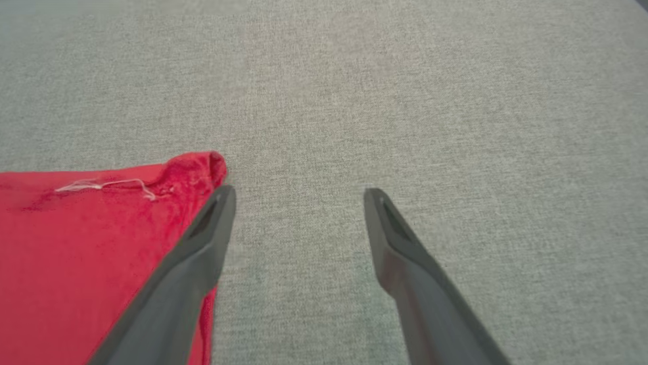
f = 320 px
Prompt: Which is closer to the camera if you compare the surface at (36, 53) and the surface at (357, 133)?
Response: the surface at (357, 133)

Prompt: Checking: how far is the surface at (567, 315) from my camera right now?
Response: 14.7 cm

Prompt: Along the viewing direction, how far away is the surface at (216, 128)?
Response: 18.3 cm

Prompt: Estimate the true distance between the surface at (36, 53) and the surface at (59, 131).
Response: 9.7 cm

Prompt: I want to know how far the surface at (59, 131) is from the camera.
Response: 18.3 cm

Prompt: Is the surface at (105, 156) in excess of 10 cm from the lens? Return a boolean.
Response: true

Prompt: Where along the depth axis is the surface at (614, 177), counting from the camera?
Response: 17.5 cm

